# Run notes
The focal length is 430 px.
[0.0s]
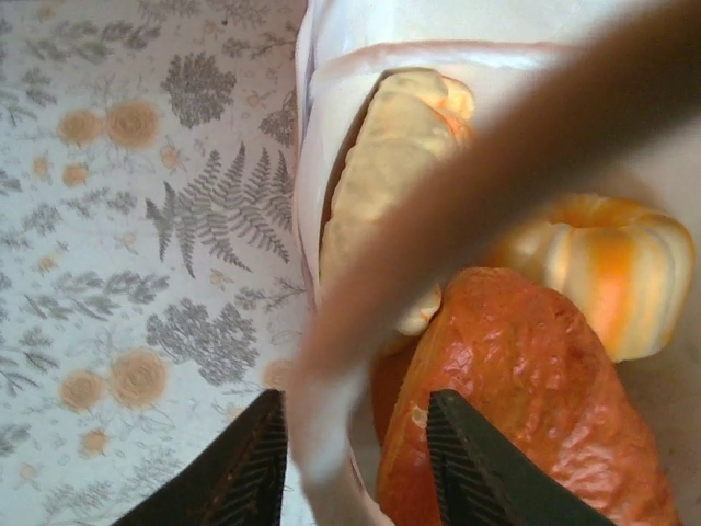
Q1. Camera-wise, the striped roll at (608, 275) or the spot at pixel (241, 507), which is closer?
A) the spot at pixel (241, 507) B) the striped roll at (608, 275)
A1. A

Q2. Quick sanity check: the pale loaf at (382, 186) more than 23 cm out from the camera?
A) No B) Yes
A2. A

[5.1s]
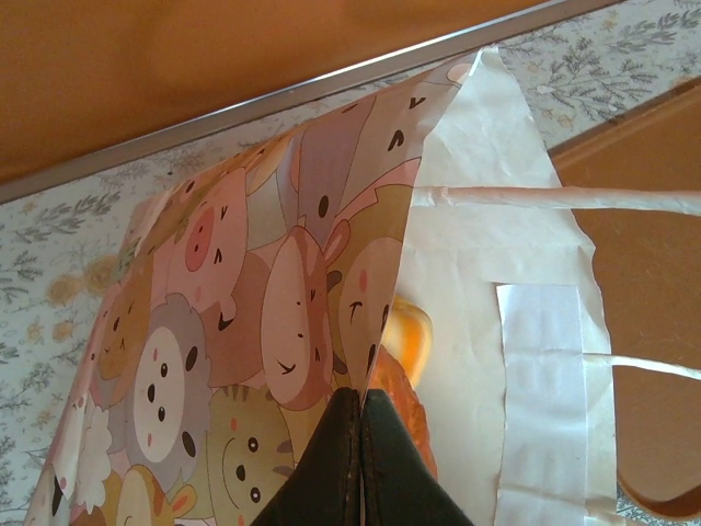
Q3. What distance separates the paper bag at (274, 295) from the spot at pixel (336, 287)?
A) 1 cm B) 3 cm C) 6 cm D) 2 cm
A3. B

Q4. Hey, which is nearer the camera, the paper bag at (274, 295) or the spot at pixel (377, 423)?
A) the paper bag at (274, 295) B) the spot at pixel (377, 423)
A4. B

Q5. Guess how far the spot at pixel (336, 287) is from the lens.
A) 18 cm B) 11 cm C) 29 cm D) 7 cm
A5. B

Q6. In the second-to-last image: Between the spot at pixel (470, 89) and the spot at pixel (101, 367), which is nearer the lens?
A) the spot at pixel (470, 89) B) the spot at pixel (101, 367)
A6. A

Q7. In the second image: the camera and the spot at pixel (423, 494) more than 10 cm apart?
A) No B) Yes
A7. A

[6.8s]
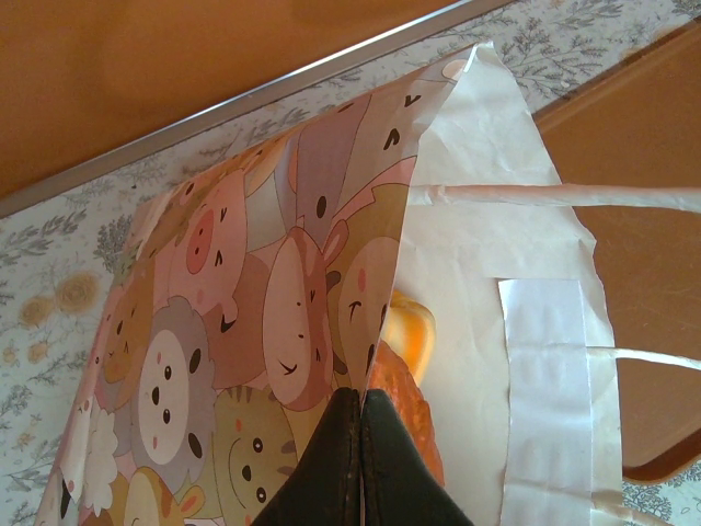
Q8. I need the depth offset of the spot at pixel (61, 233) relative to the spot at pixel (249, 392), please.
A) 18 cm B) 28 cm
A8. B

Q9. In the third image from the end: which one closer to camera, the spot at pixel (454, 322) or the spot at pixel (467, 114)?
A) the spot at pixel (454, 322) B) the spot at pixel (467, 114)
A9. A

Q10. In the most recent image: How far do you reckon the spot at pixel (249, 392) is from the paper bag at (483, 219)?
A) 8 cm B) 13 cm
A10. B

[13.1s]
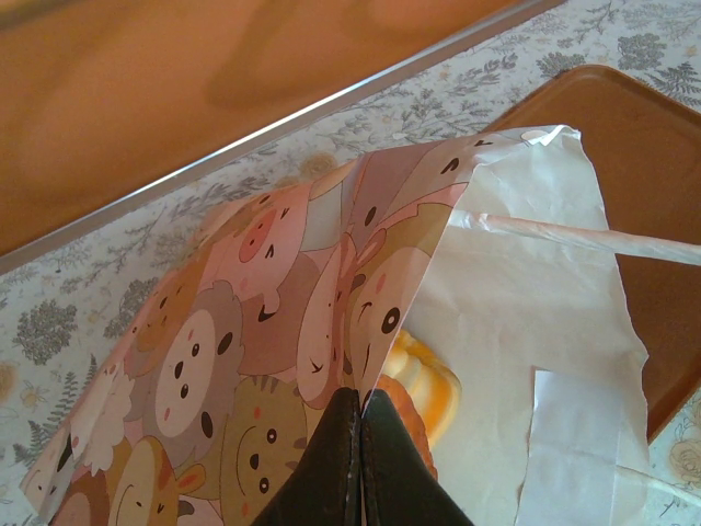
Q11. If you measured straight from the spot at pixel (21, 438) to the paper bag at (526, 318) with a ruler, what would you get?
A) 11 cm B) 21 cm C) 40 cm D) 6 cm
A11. C

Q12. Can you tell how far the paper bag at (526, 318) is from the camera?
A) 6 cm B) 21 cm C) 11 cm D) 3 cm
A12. B

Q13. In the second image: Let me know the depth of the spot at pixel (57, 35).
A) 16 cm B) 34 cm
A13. B

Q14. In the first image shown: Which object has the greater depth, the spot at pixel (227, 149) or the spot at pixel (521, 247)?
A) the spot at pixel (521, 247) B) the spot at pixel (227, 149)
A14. B

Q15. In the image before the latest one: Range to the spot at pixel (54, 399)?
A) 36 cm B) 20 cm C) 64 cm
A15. A

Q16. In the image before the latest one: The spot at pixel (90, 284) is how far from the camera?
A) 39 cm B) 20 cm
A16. A

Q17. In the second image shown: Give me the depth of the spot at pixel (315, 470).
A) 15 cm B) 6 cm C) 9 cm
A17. B

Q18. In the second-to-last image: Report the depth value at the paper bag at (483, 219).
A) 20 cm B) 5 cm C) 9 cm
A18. A

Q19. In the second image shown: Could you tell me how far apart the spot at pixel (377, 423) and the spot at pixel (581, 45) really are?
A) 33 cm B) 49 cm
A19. B

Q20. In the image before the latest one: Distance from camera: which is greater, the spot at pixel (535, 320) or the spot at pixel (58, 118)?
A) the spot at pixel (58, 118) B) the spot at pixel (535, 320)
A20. A

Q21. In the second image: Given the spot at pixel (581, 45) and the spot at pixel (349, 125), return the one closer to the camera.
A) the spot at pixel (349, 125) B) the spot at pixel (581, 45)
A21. A

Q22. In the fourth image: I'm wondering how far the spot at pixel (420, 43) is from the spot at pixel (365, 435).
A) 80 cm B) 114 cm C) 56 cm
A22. C

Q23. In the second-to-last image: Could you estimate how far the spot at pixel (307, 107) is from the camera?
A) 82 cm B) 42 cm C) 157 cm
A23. B

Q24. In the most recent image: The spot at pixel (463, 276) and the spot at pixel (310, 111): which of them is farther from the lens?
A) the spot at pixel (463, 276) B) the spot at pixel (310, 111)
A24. B

